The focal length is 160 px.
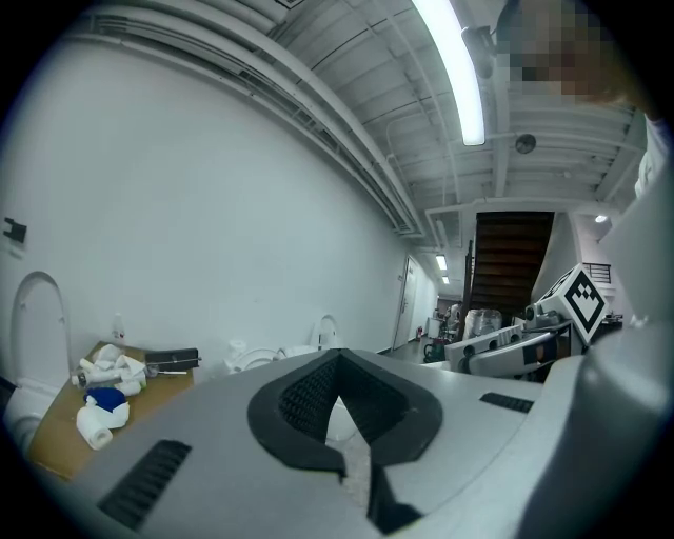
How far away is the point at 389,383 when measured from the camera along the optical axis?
2.49 inches

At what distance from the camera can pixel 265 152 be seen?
3.357ft

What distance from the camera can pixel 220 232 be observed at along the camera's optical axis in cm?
86.3

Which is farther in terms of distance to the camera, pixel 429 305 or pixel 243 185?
pixel 429 305

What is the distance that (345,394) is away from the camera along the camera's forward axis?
9.2 cm

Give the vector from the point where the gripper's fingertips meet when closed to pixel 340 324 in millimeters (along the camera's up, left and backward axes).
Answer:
(-545, -35, -1588)

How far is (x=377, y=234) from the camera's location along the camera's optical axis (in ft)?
7.304

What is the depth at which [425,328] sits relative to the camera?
4.423 meters

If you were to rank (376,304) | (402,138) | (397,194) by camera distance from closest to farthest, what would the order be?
(402,138) < (397,194) < (376,304)

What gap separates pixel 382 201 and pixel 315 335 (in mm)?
1828

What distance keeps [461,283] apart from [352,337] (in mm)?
3690

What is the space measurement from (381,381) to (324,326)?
1.479 meters

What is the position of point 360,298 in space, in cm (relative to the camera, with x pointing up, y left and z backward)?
(-35.0, -29.9, -195.5)

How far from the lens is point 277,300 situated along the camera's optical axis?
1.170 m

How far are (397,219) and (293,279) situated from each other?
6.429 ft

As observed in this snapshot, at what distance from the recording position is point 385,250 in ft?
7.937

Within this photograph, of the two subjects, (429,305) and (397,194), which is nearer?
(397,194)

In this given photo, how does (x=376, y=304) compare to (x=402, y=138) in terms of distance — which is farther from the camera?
(x=376, y=304)

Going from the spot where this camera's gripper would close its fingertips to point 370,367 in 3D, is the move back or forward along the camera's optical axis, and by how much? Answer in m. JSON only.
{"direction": "back", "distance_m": 0.027}

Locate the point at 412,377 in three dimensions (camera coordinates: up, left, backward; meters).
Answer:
(-0.054, -0.038, -0.066)

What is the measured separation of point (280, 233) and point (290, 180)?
0.467 metres

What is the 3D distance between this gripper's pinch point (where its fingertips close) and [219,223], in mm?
1112

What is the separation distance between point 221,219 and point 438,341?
12.083ft

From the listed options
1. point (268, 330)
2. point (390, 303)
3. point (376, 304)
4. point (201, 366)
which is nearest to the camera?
point (201, 366)

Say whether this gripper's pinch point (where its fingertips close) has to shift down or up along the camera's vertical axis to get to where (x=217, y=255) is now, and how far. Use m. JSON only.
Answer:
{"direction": "up", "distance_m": 0.149}

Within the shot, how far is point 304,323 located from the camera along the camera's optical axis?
53.49 inches

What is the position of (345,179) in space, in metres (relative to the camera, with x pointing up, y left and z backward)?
(1.058, -0.107, -1.698)
